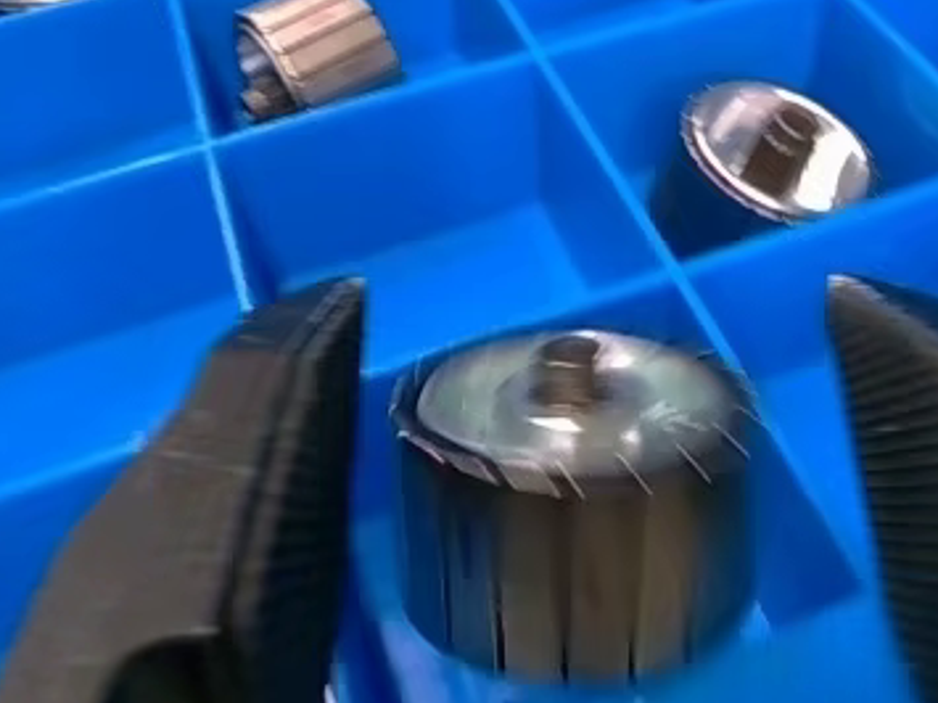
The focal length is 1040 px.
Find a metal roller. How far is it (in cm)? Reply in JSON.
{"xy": [572, 461], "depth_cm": 9.2}
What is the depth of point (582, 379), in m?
0.104
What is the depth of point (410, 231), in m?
0.182
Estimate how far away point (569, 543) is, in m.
0.090
